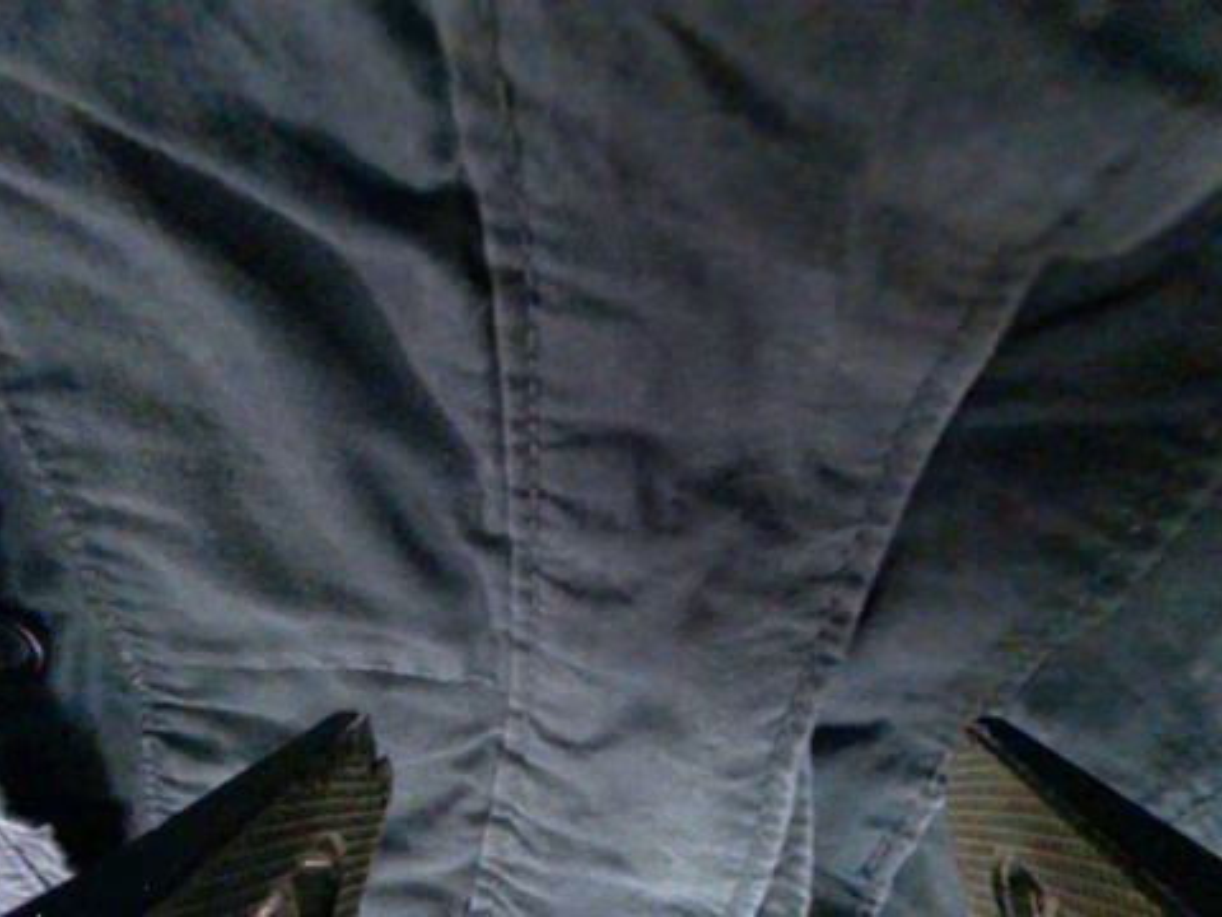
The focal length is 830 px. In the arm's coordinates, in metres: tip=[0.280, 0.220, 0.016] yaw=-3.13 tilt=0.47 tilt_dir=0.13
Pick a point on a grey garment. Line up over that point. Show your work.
Grey garment: at (449, 322)
Where the gripper would land: (691, 716)
Offset right in the image ~ -0.020 m
Offset up in the image ~ 0.050 m
Image right, in the arm's axes = (cos(yaw), sin(yaw)) = (cos(-3.13), sin(-3.13)) = (-1.000, -0.012)
Image up, in the arm's axes = (-sin(yaw), cos(yaw)) = (0.012, -1.000)
Move = offset right * image right + offset up * image up = -0.020 * (-1.000, -0.012) + 0.050 * (0.012, -1.000) = (0.021, -0.050) m
New position = tip + move = (0.280, 0.220) + (0.021, -0.050) = (0.301, 0.170) m
Distance to move = sqrt(0.021**2 + (-0.050)**2) = 0.054 m
Lined up before the move (within 0.02 m)? 0.054 >= 0.02, so no
